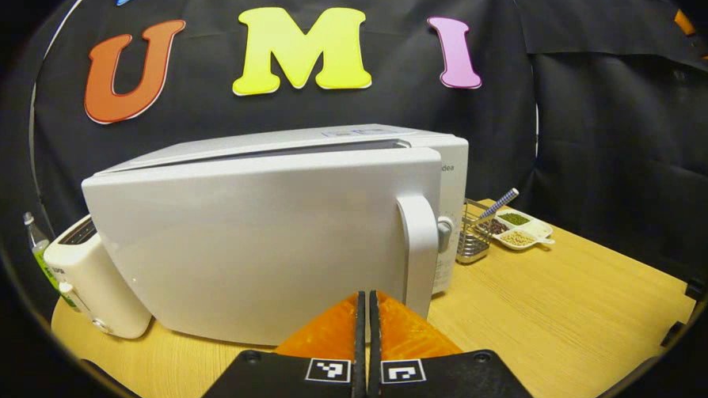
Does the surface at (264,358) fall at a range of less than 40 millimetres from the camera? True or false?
false
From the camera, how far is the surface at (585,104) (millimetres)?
534
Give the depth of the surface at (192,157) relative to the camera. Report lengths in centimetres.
18.9
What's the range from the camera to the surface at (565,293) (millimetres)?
255
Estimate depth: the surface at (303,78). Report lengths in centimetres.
53.4
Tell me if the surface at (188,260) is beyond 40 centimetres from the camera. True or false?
false
